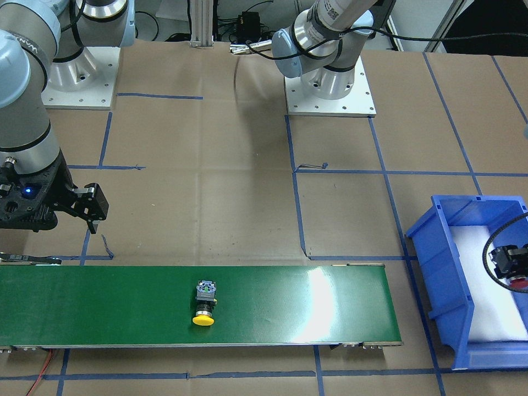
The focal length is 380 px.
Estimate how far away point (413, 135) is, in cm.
106.6
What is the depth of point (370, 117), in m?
1.086
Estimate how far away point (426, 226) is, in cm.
83.4
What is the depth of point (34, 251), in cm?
84.6
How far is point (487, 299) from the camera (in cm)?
80.5
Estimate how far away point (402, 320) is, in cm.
80.3
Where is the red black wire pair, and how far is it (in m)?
(51, 353), 0.736 m
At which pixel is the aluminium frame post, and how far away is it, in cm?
(201, 11), 108.9 cm
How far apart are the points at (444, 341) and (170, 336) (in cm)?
55.1
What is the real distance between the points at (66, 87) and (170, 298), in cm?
67.6
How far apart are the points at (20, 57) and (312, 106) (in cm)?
83.7
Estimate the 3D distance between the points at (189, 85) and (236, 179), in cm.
34.6
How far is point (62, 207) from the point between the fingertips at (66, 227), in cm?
8.6
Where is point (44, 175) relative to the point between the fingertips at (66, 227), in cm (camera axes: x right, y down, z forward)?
3.2, -7.6, -14.1
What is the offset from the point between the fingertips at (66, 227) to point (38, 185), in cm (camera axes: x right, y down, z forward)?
3.0, -6.3, -15.2
